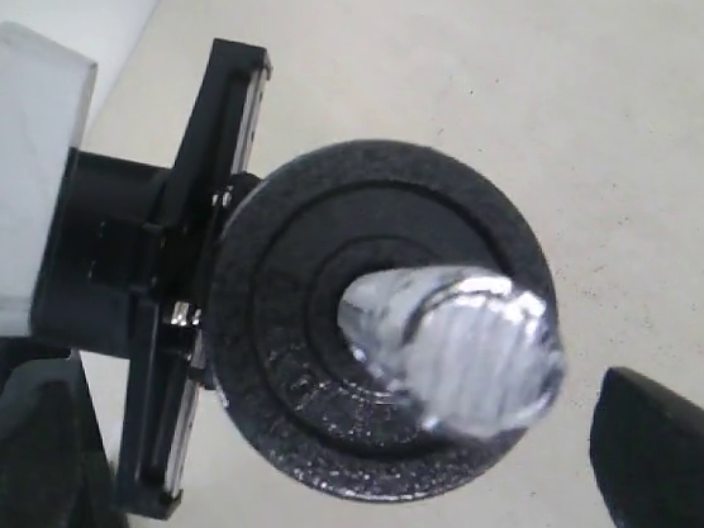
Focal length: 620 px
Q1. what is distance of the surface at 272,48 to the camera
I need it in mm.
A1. Somewhere near 569 mm.

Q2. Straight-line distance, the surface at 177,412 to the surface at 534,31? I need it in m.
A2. ~0.320 m

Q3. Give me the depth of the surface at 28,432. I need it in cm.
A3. Roughly 10.2 cm from the viewpoint.

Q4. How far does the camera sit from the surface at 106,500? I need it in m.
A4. 0.530 m.

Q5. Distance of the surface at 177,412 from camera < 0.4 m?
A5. yes

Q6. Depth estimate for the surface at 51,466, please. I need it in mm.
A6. It's 110 mm away.

